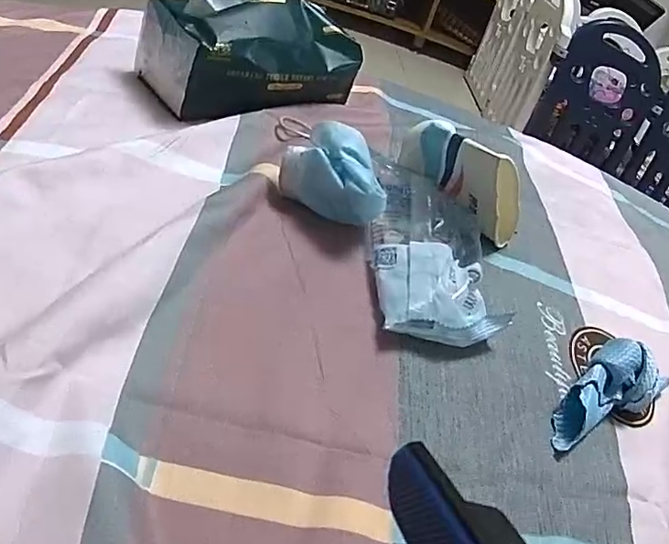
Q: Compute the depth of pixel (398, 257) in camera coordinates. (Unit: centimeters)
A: 31.7
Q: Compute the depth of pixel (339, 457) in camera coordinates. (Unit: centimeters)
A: 22.9
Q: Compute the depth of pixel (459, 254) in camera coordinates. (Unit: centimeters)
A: 33.5
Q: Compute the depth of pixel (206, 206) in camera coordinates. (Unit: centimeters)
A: 30.3
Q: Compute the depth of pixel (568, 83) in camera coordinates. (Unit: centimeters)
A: 150.1
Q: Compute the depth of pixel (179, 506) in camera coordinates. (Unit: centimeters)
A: 18.8
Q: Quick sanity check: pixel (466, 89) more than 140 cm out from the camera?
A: Yes.
